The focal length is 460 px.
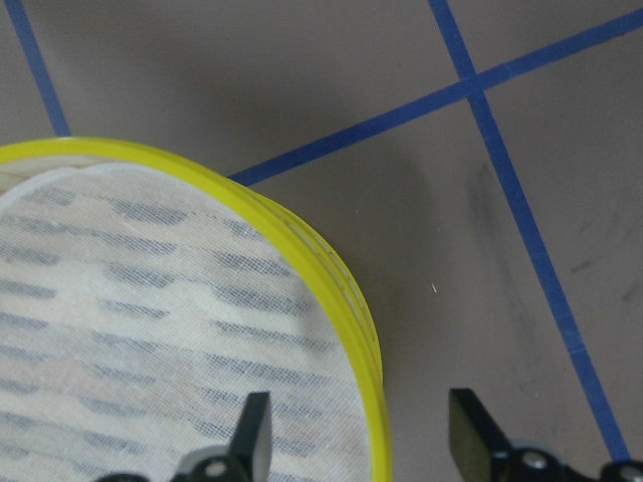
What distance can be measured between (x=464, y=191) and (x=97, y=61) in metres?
0.239

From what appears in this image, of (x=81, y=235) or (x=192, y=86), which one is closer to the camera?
(x=81, y=235)

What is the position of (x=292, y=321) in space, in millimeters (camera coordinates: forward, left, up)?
(185, 14, -33)

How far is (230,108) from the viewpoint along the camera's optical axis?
0.282 meters

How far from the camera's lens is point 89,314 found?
0.195 metres

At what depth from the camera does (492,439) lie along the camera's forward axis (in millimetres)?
120

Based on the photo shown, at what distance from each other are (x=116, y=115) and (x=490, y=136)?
227 mm

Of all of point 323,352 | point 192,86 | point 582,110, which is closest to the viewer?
point 323,352

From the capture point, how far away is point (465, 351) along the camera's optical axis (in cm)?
26.5

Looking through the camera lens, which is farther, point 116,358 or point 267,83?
point 267,83

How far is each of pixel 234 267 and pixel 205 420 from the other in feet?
0.209

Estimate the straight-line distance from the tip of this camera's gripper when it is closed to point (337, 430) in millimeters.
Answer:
28

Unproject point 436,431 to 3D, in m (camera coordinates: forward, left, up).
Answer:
(0.266, -0.062, -0.111)

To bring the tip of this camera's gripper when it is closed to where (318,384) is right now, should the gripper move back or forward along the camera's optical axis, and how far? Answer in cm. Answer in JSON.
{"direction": "forward", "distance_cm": 2.4}

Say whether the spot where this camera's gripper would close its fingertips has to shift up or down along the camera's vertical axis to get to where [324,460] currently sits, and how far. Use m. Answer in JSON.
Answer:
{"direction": "down", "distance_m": 0.028}

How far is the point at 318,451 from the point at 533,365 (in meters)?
0.144

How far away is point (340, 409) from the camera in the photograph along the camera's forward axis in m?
0.182

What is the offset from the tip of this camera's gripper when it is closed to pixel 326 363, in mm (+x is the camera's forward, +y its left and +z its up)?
(23, 11, 11)

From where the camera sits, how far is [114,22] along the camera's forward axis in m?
0.290

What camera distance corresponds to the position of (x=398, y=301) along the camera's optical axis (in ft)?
0.885

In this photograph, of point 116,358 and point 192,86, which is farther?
point 192,86

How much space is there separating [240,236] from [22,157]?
3.31 inches

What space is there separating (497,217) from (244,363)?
6.48 inches

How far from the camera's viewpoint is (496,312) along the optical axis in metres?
0.264

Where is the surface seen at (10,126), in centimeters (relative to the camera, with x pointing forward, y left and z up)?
(29.5, 20.2, 7.2)

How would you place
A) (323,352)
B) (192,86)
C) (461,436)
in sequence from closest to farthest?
(461,436) < (323,352) < (192,86)

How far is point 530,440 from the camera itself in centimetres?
26.1
